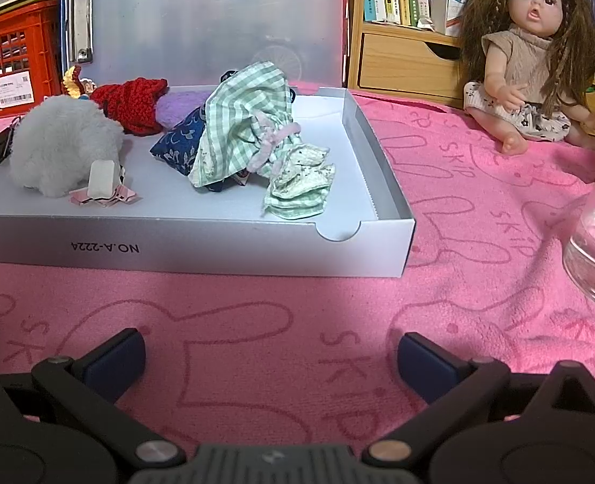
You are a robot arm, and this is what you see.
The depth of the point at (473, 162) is 12.9 in.
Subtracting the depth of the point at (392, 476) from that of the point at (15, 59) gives 12.7 in.
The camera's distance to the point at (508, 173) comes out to 12.5 in.
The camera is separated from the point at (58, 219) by 6.6 in.
